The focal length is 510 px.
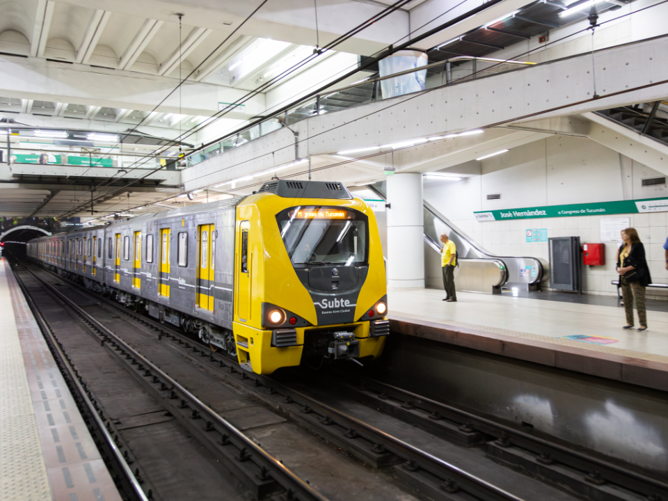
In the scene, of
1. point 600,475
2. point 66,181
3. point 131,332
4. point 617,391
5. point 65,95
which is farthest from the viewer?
point 66,181

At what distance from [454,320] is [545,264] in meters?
6.38

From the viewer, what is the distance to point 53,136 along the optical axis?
27621 mm

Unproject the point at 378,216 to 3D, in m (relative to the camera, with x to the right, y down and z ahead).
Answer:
(1.67, -1.30, 19.07)

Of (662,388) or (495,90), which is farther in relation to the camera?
(495,90)

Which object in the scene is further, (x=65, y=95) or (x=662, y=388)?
(x=65, y=95)

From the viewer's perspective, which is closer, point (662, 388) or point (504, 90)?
point (662, 388)

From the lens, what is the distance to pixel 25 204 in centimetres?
3621

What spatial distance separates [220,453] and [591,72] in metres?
7.91

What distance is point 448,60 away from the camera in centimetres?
1063

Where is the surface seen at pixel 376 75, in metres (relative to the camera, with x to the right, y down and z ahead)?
(1.36, -5.53, 15.96)

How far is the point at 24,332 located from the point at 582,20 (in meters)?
15.3

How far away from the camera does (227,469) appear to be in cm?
497

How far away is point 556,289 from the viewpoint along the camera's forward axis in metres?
13.0

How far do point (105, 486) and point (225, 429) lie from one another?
1.95 metres

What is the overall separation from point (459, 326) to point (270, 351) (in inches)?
116

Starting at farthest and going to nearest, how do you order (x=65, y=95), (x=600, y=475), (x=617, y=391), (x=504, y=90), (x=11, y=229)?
(x=11, y=229)
(x=65, y=95)
(x=504, y=90)
(x=617, y=391)
(x=600, y=475)

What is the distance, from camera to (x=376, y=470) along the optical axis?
4.90 metres

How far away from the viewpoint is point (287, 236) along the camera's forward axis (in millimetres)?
6709

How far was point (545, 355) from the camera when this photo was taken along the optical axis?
230 inches

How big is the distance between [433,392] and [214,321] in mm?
3507

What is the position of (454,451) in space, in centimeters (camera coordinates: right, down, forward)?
(127, 212, 532)

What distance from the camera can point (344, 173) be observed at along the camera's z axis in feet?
53.2
